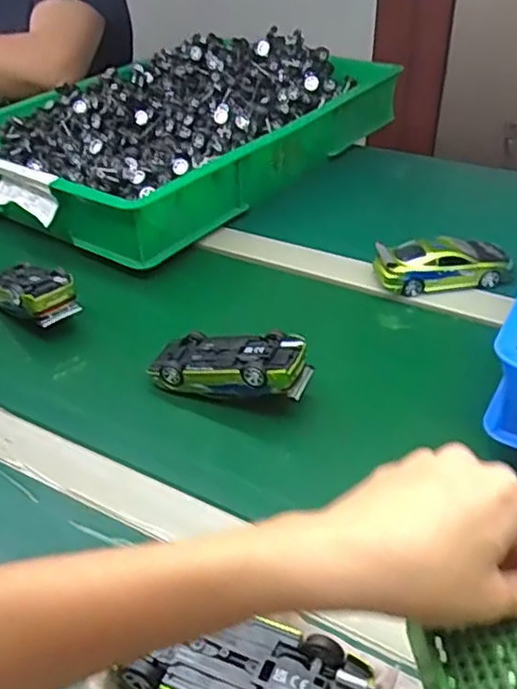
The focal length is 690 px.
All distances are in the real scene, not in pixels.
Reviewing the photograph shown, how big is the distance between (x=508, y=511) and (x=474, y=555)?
0.076ft

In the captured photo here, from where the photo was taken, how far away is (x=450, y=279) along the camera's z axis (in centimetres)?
66.6

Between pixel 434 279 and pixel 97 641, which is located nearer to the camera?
pixel 97 641

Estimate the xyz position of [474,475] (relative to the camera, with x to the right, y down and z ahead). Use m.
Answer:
(0.085, 0.052, 0.274)

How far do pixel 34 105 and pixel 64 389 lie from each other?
0.438m

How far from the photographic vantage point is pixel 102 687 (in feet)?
1.088

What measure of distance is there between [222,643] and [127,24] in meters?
1.173

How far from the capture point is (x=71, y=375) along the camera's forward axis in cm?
66.0

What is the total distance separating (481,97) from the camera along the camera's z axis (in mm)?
1654

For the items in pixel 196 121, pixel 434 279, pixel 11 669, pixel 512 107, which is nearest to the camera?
pixel 11 669

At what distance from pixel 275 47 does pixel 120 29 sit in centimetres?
40.9

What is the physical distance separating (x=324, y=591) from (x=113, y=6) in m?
1.194

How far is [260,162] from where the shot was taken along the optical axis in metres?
0.801

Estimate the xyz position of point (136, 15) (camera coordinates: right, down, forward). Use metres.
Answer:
(-0.220, -0.592, 1.249)

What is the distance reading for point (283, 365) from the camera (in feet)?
1.720

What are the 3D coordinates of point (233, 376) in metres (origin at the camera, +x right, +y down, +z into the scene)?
(-0.020, 0.025, 0.533)

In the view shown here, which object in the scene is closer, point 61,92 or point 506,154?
point 61,92

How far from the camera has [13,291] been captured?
0.631 m

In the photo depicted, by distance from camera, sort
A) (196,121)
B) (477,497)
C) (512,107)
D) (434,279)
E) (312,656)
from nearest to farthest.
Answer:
(477,497) → (312,656) → (434,279) → (196,121) → (512,107)

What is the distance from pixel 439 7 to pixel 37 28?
96.6cm

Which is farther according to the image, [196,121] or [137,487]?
[196,121]

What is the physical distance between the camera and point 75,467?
521 millimetres

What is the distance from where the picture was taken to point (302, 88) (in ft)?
3.011
